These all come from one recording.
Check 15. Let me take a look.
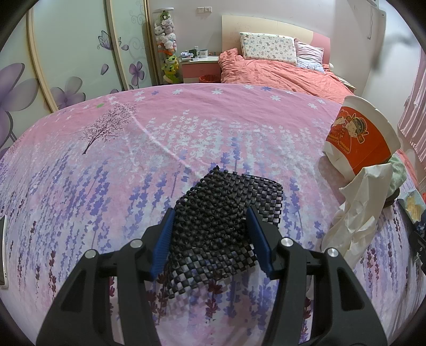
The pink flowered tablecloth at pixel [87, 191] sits 14.3 centimetres from the camera.
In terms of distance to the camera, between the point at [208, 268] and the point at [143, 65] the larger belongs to the point at [143, 65].
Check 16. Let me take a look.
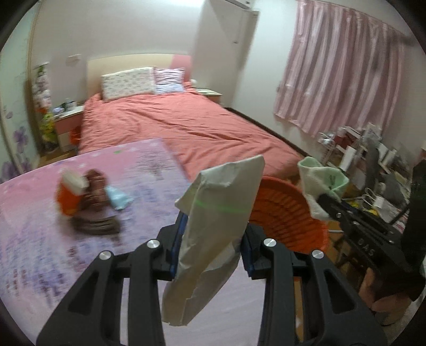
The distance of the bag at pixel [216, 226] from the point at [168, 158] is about 35.4 centimetres.
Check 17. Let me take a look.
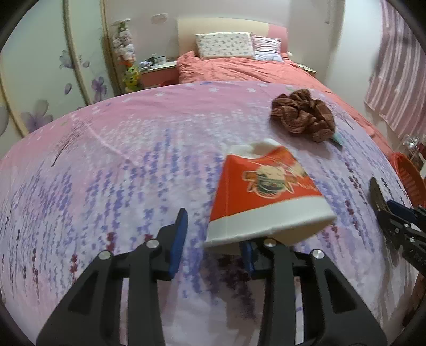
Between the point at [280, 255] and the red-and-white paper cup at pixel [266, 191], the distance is 4.0 centimetres.
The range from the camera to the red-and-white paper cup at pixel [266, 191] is 9.5 centimetres.
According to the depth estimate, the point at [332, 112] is 27.1 centimetres from the camera.
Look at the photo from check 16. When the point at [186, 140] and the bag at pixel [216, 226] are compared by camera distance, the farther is the point at [186, 140].
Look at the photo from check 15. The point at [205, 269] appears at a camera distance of 9.5 centimetres.
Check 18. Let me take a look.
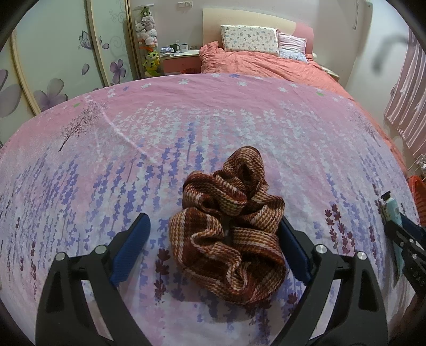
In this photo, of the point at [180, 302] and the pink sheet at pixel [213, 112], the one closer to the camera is the point at [180, 302].
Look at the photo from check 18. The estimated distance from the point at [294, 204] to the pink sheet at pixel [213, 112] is 14.8 centimetres.
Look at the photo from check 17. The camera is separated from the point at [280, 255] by 6.5 centimetres.
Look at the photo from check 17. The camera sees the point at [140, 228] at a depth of 12.4 centimetres.
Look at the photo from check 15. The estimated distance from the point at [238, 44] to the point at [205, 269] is 202.1 centimetres.
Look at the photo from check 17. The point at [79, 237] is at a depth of 11.1 centimetres.
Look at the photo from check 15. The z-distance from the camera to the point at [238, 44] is 140.1 centimetres.
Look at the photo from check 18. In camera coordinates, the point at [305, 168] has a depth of 15.0 centimetres.
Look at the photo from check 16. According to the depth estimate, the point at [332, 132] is 150.8 centimetres from the camera.
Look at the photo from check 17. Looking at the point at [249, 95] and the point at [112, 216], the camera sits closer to the point at [112, 216].
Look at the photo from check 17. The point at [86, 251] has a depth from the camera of 10.4 centimetres.
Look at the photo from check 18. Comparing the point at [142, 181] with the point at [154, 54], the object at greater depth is the point at [154, 54].
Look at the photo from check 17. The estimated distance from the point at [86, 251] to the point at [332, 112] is 46.4 centimetres.
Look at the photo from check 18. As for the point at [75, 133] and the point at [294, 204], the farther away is the point at [75, 133].
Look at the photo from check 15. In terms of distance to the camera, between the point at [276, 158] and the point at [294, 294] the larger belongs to the point at [276, 158].
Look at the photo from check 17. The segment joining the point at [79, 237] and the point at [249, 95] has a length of 34.0 centimetres.
